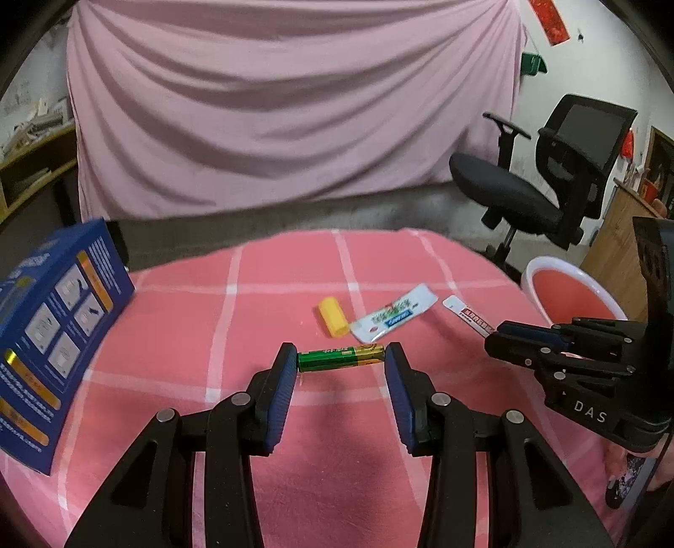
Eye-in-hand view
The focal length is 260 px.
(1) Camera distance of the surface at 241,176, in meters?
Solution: 0.798 m.
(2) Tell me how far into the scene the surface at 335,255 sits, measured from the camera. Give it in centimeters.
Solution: 24.7 cm.
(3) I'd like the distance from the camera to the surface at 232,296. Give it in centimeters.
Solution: 19.2 cm.
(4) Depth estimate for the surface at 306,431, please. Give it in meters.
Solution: 0.117 m.
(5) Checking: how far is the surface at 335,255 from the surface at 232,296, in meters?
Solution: 0.104 m.
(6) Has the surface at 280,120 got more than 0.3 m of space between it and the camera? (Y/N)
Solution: Y.
